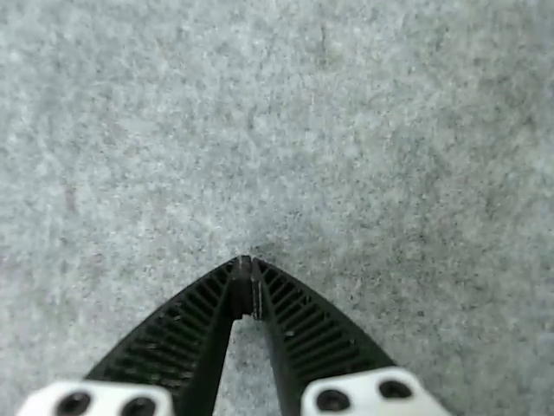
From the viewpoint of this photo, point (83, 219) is 0.163 m away.
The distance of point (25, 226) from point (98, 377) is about 0.112 m.
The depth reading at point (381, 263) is 0.142 m.
